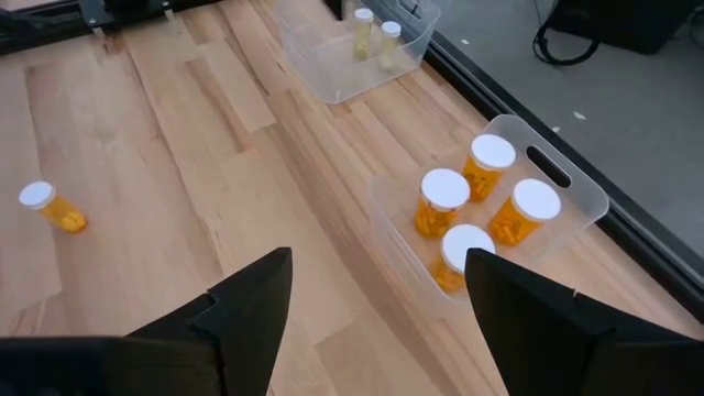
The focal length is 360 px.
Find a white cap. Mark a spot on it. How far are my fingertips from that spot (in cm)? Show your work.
Where the fingertips would meet: pixel (384, 262), depth ≈ 10.9 cm
White cap: pixel (443, 185), depth ≈ 33.5 cm
Ahead = object depth − fingertip depth = 33.5 − 10.9 = 22.6 cm
Right of the fingertips ≈ 7.7 cm
Down from the fingertips ≈ -3.4 cm
Straight-line distance = √(ahead² + right² + down²) = √(22.6² + 7.7² + (-3.4)²) = 24.1 cm
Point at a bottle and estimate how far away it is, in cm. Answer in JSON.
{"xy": [40, 198], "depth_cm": 32.3}
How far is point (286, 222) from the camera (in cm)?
39.1
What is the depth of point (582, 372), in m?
0.061
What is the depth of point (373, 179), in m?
0.428
